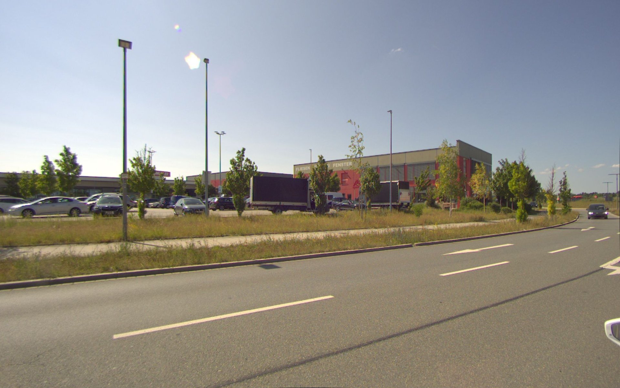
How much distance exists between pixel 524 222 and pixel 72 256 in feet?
78.9

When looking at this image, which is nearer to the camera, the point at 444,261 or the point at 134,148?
the point at 444,261

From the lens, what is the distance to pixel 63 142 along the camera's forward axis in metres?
29.2

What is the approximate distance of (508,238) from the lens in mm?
13649

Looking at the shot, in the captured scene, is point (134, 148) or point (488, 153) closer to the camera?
point (134, 148)

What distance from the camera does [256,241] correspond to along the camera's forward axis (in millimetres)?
11257

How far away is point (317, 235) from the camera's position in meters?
12.4

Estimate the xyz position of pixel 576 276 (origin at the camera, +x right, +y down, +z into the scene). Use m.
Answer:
(5.29, 1.55, 6.35)

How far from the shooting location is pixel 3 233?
1063 cm

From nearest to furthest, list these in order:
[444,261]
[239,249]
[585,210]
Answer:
[444,261]
[239,249]
[585,210]

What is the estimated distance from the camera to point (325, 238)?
11.7 m

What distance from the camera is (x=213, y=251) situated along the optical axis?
367 inches

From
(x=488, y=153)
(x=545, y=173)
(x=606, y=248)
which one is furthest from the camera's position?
(x=488, y=153)

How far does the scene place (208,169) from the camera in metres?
21.9

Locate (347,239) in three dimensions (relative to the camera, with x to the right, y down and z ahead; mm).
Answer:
(1236, 1456, 11161)

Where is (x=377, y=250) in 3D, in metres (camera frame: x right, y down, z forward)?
(2.13, 1.69, 10.36)

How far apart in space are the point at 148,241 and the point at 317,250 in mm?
6274

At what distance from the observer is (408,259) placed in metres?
8.63

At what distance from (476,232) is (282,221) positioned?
10386mm

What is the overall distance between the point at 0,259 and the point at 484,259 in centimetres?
1225

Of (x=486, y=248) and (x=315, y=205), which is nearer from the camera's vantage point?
(x=486, y=248)

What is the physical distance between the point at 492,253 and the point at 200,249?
861 centimetres

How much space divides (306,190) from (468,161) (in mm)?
43557
